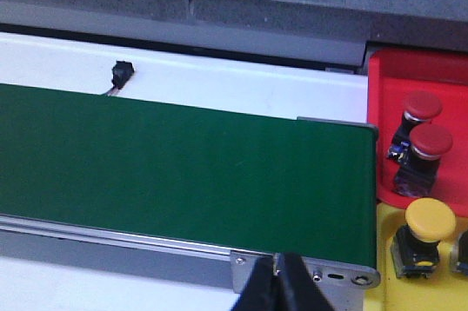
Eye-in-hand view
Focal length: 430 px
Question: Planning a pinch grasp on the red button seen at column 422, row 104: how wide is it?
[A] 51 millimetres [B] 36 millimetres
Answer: B

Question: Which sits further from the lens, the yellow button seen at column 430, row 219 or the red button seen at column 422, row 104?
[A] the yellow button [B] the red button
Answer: B

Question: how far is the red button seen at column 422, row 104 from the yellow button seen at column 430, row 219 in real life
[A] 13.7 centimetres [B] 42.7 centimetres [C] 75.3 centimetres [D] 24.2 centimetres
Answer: A

